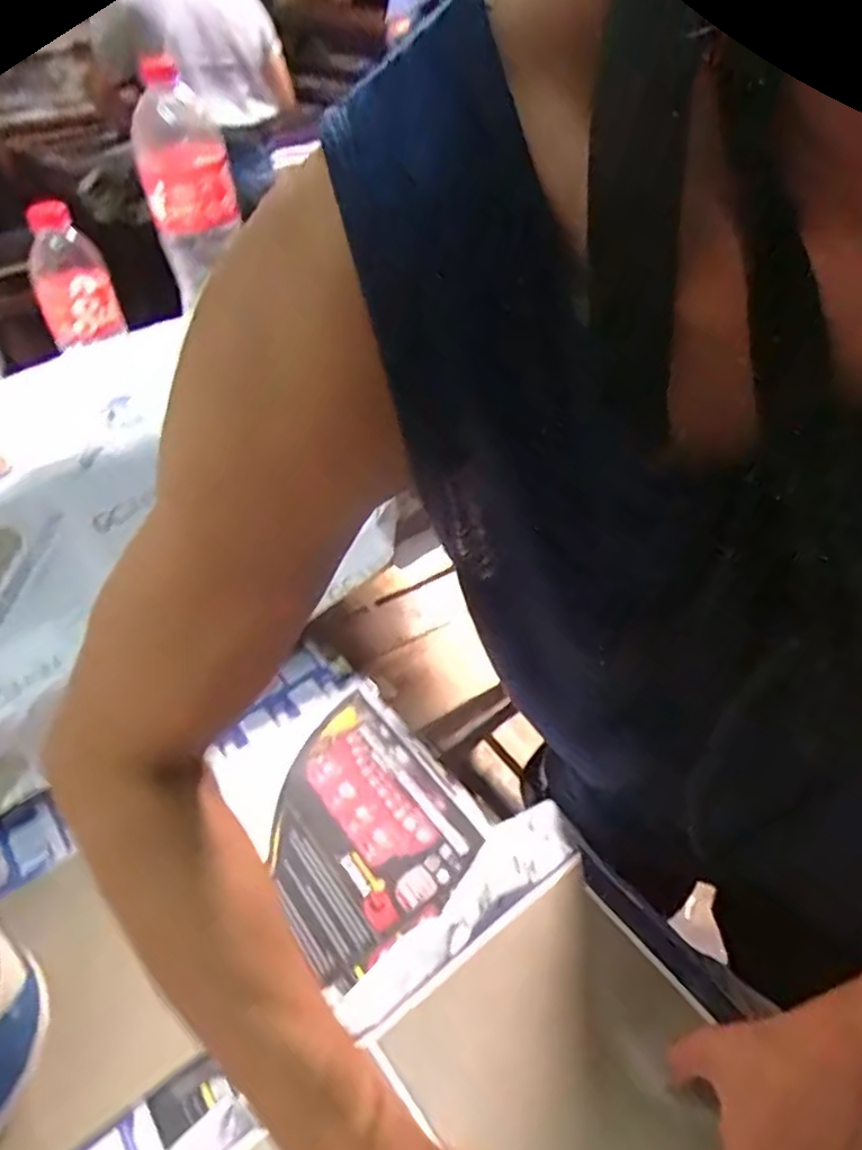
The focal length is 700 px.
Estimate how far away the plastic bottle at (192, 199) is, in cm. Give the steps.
Endpoints: (142, 59), (209, 276)
Real size ≈ 21.0 cm
Size in pixels = √((209 - 142)² + (276 - 59)²) = 227 px
Depth = focal length × real size / size in pixels = 700 × 21.0 / 227 = 64.8 cm
